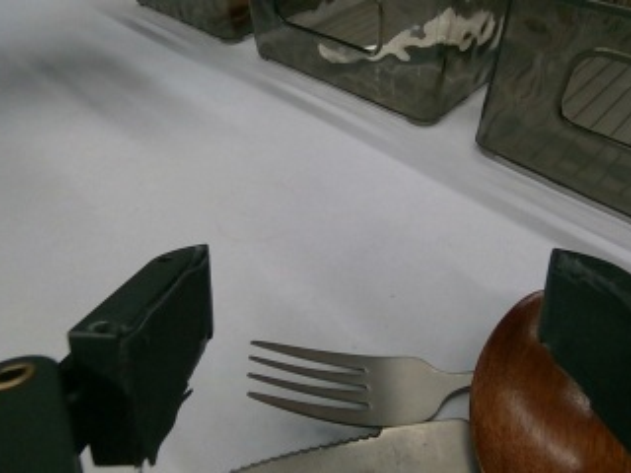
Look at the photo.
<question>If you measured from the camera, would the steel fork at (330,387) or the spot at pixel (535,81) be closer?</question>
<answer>steel fork at (330,387)</answer>
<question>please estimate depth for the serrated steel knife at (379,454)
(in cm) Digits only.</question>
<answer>12.4</answer>
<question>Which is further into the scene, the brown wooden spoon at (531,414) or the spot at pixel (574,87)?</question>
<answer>spot at pixel (574,87)</answer>
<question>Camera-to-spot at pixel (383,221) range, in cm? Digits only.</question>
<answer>18.8</answer>
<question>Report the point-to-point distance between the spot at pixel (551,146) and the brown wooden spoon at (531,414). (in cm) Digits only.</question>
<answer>12.1</answer>
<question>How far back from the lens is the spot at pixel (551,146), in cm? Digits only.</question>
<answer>18.1</answer>
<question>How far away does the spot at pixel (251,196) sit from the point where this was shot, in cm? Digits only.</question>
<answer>20.8</answer>
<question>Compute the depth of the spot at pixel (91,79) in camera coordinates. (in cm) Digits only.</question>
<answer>30.6</answer>
